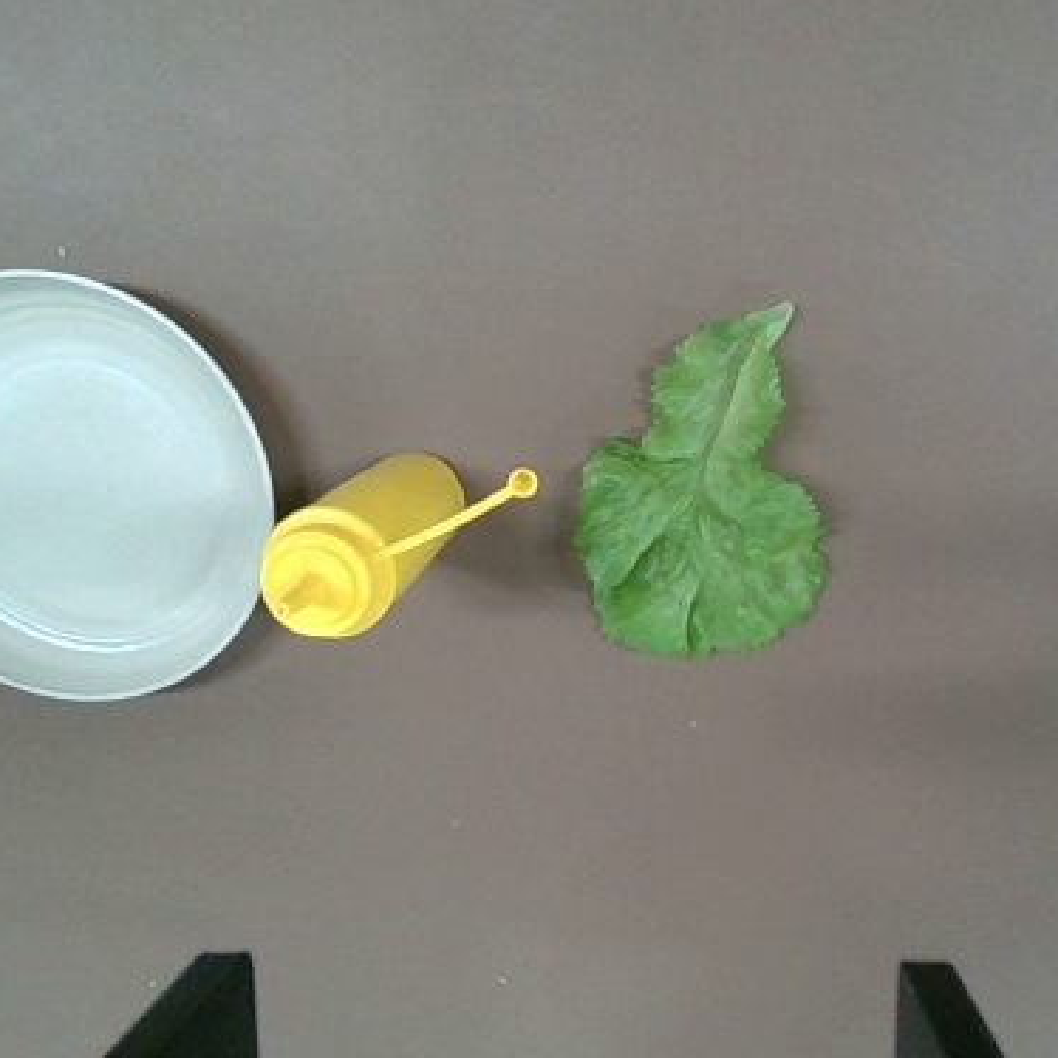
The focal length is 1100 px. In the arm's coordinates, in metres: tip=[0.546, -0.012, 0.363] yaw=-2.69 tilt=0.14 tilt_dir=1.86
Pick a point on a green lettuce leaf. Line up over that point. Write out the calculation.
Green lettuce leaf: pixel (697, 541)
Spot straight below the gripper: (643, 529)
Offset right in the image ≈ 0.024 m
Offset up in the image ≈ -0.007 m
Image right, in the arm's axes = (cos(yaw), sin(yaw)) = (cos(-2.69), sin(-2.69)) = (-0.900, -0.436)
Image up, in the arm's axes = (-sin(yaw), cos(yaw)) = (0.436, -0.900)
Move = offset right · image right + offset up · image up = 0.024 · (-0.900, -0.436) + (-0.007) · (0.436, -0.900) = (-0.025, -0.004) m
Target = tip + move = (0.546, -0.012) + (-0.025, -0.004) = (0.521, -0.016) m
Distance to move = √((-0.025)² + (-0.004)²) = 0.025 m
Lined up before the move (within 0.02 m)? 0.025 ≥ 0.02, so no
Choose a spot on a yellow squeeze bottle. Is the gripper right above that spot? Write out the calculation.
Yellow squeeze bottle: pixel (340, 561)
Spot straight below the gripper: (643, 529)
Offset right in the image ≈ -0.098 m
Offset up in the image ≈ 0.016 m, ignoring height (the point only appears below the landing spot because of the viewpoint)
Image right, in the arm's axes = (cos(yaw), sin(yaw)) = (cos(-2.69), sin(-2.69)) = (-0.900, -0.436)
Image up, in the arm's axes = (-sin(yaw), cos(yaw)) = (0.436, -0.900)
Move = offset right · image right + offset up · image up = -0.098 · (-0.900, -0.436) + 0.016 · (0.436, -0.900) = (0.095, 0.028) m
Target = tip + move = (0.546, -0.012) + (0.095, 0.028) = (0.641, 0.016) m
Distance to move = √(0.095² + 0.028²) = 0.099 m
Lined up (within 0.02 m)? 0.099 ≥ 0.02, so no
